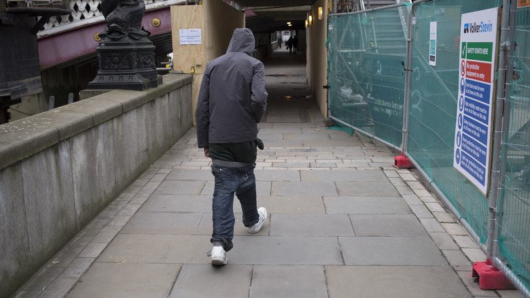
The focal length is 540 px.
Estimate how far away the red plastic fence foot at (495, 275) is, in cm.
367.4
